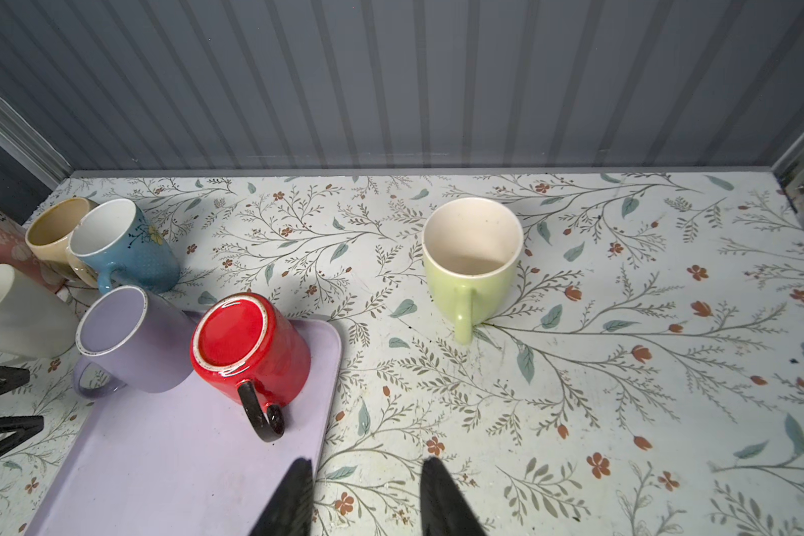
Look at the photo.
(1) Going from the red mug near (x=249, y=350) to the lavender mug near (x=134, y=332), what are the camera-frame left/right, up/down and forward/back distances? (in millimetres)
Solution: left: 118, up: 10, forward: 31
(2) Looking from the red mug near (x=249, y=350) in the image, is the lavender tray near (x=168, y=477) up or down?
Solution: down
